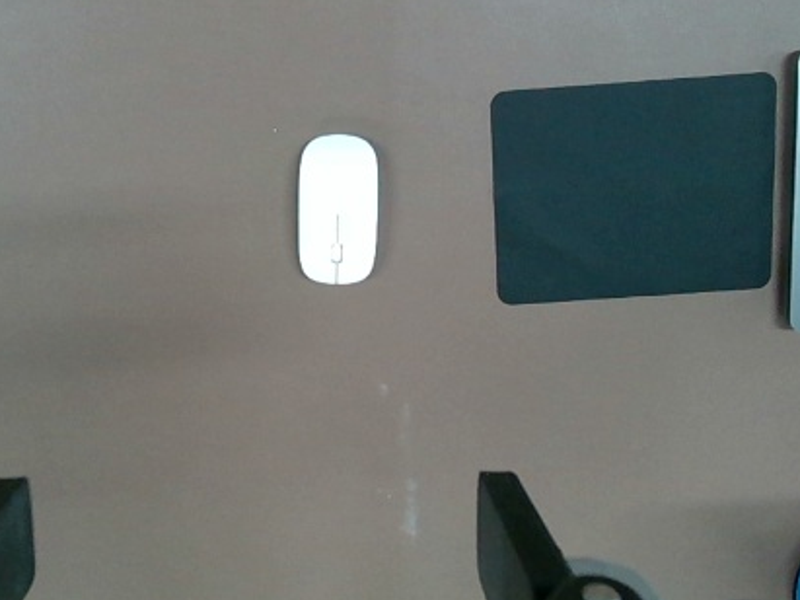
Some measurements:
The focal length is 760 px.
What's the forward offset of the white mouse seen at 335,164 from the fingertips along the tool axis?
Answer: 39.8 centimeters.
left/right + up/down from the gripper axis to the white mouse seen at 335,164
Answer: Right 3.2 centimeters and up 5.6 centimeters.
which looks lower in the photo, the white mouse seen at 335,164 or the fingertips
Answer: The fingertips.
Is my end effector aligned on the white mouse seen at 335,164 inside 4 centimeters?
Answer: No
